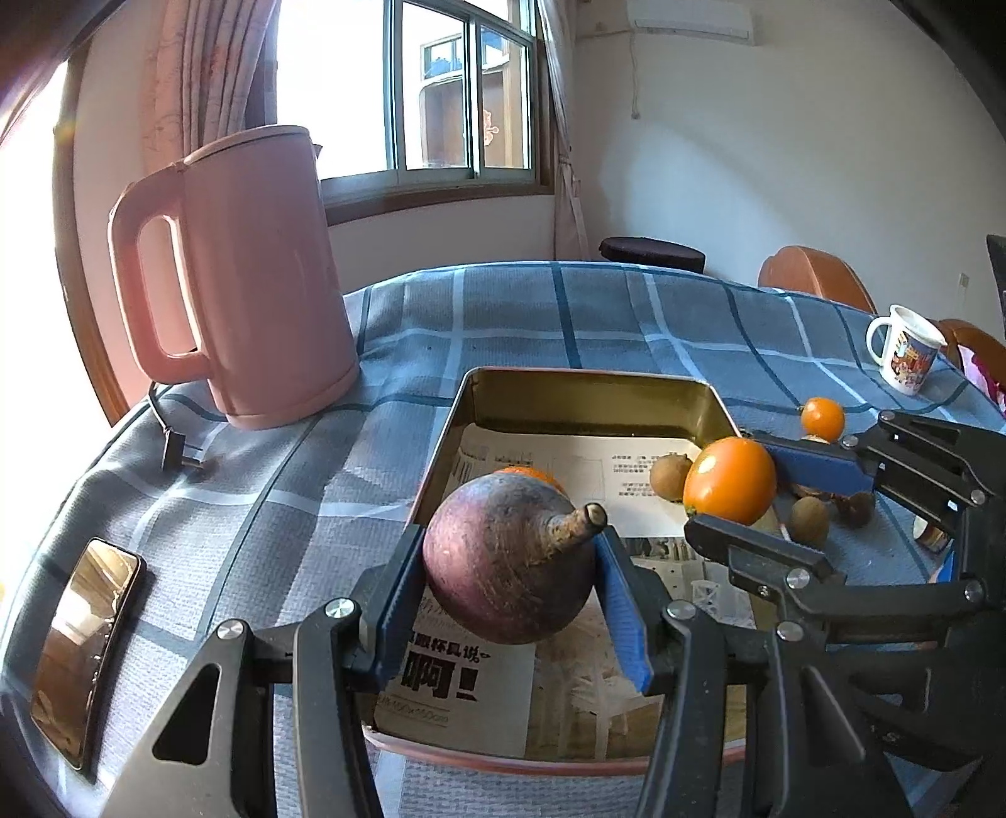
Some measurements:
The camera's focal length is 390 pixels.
Q: Grasp planning: width of the brownish fruit located at (508, 549) in inches?
A: 1.9
Q: Camera-wise, the small brown-yellow fruit located at (668, 472) or the brownish fruit located at (508, 549), which is closer?
A: brownish fruit
